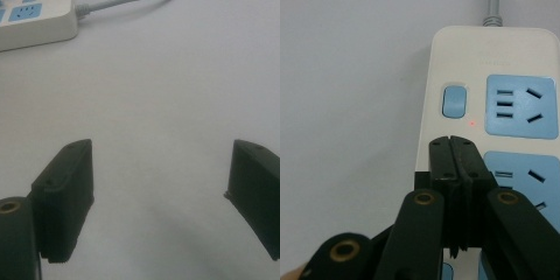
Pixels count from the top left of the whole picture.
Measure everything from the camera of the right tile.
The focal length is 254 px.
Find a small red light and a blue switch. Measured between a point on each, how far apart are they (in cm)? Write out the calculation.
Small red light: pixel (472, 124), depth ≈ 12.4 cm
Blue switch: pixel (453, 101), depth ≈ 12.9 cm
Difference across the image ≈ 1.5 cm
Depth difference = 12.9 − 12.4 = 0.5 cm
Total distance = √(difference across the image² + depth difference²) = √(1.5² + 0.5²) = 1.6 cm
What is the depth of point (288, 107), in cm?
16.9
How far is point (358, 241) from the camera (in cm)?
5.9
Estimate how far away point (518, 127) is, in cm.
12.1
